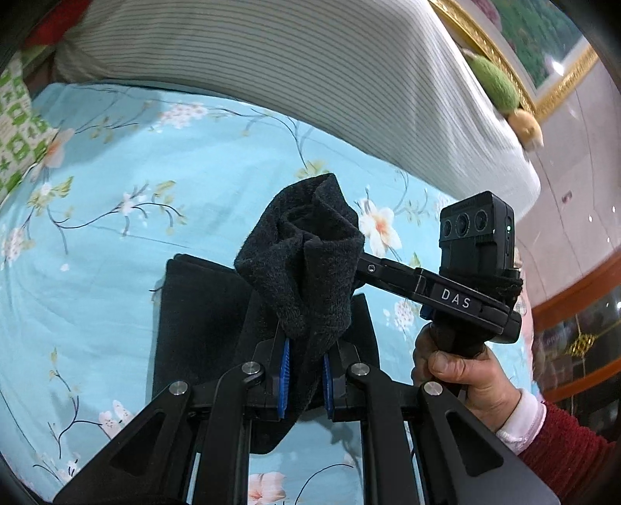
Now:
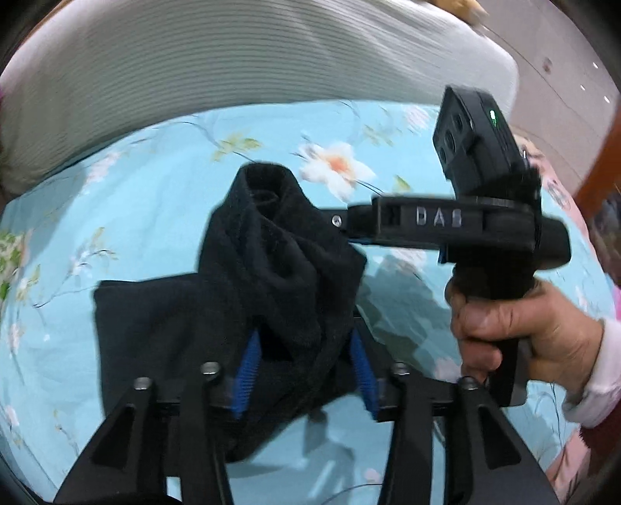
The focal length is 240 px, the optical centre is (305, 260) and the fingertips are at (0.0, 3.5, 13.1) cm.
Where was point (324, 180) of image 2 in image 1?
[369, 234]
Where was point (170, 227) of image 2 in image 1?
[244, 220]
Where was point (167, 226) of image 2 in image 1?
[242, 218]
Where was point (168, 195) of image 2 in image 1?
[250, 186]
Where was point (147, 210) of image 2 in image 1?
[226, 190]
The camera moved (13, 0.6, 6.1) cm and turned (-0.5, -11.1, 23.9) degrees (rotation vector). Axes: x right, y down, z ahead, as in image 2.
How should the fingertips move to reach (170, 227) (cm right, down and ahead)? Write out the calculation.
Same point in image 1: (244, 220)
Lens distortion: too large to triangulate
Estimated depth ≈ 24.9 cm
Right of the camera ≈ -15.9 cm
Down from the camera ≈ -3.8 cm
From the fingertips = (right, down, depth) - fingertips = (-15.9, -3.8, 24.9) - (0.0, 3.5, 13.1) = (-15.9, -7.3, 11.8) cm
Between the fingers? no
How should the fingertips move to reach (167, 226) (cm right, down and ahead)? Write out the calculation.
Same point in image 1: (242, 218)
Lens distortion: too large to triangulate
Estimated depth ≈ 24.9 cm
Right of the camera ≈ -16.4 cm
Down from the camera ≈ -4.0 cm
From the fingertips = (right, down, depth) - fingertips = (-16.4, -4.0, 24.9) - (0.0, 3.5, 13.1) = (-16.4, -7.5, 11.8) cm
Between the fingers? no
